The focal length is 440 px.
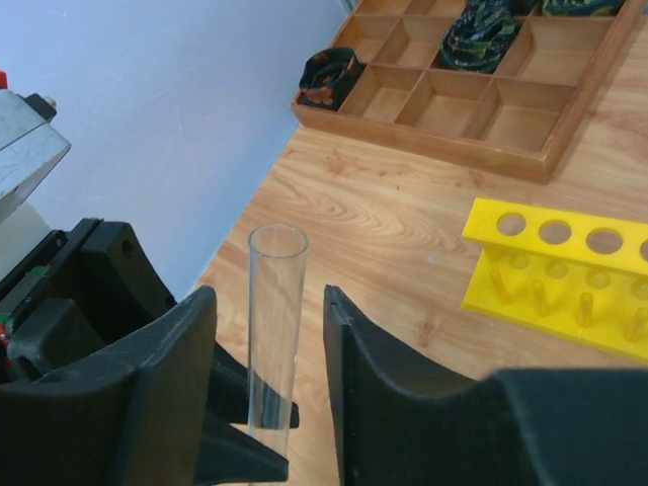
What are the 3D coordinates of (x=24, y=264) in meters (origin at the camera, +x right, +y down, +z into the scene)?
(-0.107, 0.008, 0.146)

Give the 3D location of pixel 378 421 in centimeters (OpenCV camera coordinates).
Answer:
(0.9, 2.9, 7.2)

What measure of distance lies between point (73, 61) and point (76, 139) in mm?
85

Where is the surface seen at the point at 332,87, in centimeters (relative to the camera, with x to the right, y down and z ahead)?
(1.0, -19.8, 55.6)

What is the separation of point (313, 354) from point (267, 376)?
13.18 inches

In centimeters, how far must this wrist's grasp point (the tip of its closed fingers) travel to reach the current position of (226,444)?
6.6

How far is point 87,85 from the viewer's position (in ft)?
1.537

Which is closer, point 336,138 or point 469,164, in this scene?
point 469,164

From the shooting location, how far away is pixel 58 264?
0.148 m

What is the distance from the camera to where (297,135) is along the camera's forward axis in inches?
25.91

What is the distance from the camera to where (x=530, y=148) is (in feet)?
1.590

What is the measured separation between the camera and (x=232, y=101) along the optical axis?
62.1 centimetres

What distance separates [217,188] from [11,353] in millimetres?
546

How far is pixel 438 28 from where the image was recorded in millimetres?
583

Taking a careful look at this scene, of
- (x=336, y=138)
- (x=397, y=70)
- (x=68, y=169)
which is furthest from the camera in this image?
(x=336, y=138)

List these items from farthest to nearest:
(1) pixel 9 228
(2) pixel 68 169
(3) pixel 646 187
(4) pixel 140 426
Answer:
(2) pixel 68 169
(3) pixel 646 187
(1) pixel 9 228
(4) pixel 140 426

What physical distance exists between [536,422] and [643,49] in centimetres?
59.0

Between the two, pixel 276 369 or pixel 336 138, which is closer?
pixel 276 369

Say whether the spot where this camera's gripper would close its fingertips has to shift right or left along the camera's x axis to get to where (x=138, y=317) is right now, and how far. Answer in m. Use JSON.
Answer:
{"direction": "left", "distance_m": 0.057}

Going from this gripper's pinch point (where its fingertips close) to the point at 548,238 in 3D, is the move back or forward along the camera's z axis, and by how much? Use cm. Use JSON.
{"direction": "forward", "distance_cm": 20.8}

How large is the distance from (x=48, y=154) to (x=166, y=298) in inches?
3.47

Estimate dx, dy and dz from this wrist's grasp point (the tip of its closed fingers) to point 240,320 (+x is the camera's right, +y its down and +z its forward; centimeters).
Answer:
(-9.0, 8.1, 40.7)

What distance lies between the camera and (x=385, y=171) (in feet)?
1.833

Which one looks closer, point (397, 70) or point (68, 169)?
point (68, 169)

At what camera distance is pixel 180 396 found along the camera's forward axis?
103 mm

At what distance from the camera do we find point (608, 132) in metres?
0.460

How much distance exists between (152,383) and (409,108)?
51.5 cm
